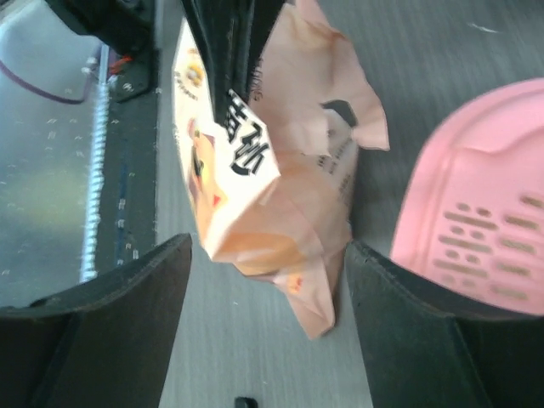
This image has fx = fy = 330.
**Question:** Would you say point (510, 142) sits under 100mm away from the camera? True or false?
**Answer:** False

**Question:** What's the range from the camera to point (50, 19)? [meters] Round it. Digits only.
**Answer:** 0.66

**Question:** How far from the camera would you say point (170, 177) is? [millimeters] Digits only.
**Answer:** 411

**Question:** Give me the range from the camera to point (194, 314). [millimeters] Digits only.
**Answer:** 348

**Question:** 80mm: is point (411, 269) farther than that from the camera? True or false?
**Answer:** True

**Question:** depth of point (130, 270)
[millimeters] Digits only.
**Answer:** 101

